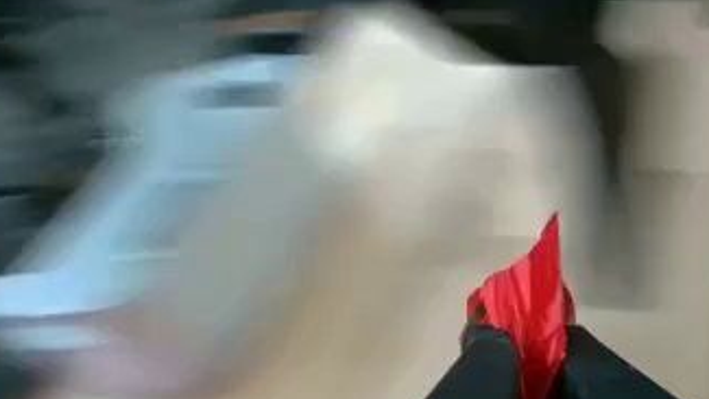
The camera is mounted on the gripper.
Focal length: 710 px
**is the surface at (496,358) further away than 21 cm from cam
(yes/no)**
no

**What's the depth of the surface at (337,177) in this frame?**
46.1 cm

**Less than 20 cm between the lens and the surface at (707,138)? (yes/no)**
no

